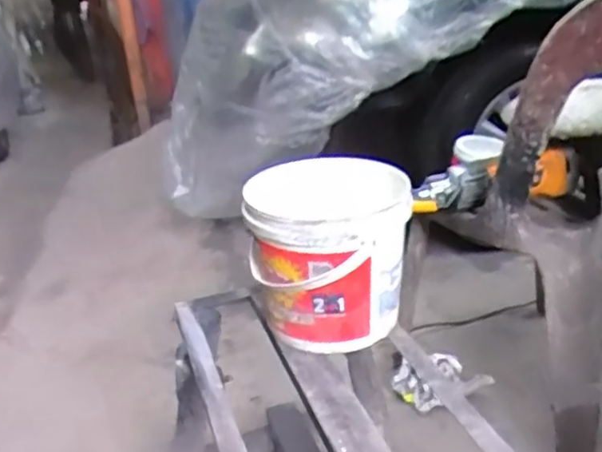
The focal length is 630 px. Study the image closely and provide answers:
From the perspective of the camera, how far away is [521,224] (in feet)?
3.039

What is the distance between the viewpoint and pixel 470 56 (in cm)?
145.0

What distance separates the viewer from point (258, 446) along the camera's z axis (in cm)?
98.8

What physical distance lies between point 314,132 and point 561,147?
0.684 metres

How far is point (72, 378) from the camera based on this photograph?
144.5 cm

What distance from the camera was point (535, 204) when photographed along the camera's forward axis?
3.551 ft

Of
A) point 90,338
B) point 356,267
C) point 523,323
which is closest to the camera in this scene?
point 356,267

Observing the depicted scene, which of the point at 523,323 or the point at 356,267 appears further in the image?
the point at 523,323

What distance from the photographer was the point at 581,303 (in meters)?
0.923

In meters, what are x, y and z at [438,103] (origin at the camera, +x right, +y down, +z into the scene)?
(0.323, -0.287, 1.482)

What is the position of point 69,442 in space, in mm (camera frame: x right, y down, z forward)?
(-452, 421, 1239)

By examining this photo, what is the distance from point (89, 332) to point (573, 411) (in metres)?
1.134

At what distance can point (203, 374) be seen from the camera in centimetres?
73.6

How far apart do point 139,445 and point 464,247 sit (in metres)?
0.964

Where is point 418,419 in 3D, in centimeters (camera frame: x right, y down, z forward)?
(21.8, 35.8, 114.9)

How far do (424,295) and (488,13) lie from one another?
669 mm

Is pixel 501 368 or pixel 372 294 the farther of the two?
pixel 501 368

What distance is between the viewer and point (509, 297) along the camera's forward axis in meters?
1.590

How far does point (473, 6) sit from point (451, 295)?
2.228 ft

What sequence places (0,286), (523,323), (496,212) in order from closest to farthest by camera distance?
1. (496,212)
2. (523,323)
3. (0,286)

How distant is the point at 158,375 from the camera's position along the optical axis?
4.471ft

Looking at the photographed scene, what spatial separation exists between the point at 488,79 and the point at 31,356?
1300 mm

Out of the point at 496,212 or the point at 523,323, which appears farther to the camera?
the point at 523,323
